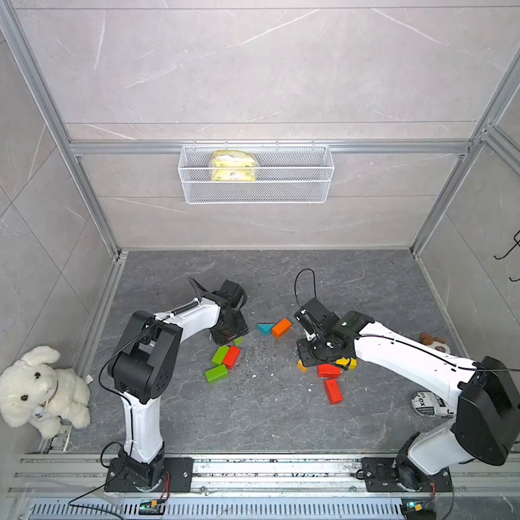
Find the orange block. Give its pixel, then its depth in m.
(282, 327), 0.981 m
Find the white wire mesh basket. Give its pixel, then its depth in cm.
(282, 177), 90.1 cm
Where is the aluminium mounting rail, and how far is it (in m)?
(34, 475), 0.764 m
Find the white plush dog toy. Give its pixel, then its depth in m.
(31, 391), 0.710 m
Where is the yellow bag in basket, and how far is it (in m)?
(228, 166), 0.892 m
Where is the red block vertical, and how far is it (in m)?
(334, 393), 0.868 m
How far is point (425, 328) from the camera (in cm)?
101.5
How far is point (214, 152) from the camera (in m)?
0.93
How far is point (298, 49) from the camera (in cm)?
75.5
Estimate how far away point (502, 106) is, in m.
0.84
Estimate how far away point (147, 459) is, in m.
0.63
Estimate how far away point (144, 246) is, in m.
1.27
